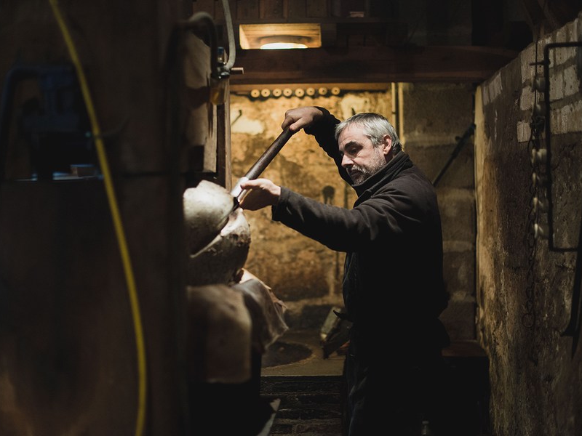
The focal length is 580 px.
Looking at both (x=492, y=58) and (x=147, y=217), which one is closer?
(x=147, y=217)

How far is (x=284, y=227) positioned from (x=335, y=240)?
124 inches

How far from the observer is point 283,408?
147 inches

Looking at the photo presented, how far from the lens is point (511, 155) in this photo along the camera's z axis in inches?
122

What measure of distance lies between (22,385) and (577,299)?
1881mm

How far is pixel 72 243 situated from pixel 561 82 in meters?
2.02

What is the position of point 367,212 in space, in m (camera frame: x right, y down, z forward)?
(0.28, -0.02, 2.14)

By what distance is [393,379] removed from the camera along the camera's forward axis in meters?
2.39

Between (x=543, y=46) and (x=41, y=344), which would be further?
(x=543, y=46)

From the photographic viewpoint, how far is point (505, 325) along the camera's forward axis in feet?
10.7

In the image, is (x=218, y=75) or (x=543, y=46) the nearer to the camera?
(x=218, y=75)

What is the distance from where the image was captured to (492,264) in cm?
357

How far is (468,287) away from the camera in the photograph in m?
4.03

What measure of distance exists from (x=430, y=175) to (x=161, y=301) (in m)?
3.12

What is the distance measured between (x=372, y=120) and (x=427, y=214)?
540mm

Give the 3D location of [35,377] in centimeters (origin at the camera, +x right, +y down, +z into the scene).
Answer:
(-58, 36, 129)

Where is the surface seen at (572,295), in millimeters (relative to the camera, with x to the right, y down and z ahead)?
(1061, 292, 2191)

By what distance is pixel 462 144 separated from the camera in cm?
394

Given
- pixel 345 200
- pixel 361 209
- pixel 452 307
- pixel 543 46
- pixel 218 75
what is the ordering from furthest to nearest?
pixel 345 200, pixel 452 307, pixel 543 46, pixel 361 209, pixel 218 75

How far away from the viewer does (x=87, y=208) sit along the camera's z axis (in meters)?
1.26

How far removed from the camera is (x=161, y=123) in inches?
47.3

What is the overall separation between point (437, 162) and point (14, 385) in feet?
10.7

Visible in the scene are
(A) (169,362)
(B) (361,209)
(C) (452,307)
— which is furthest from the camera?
(C) (452,307)
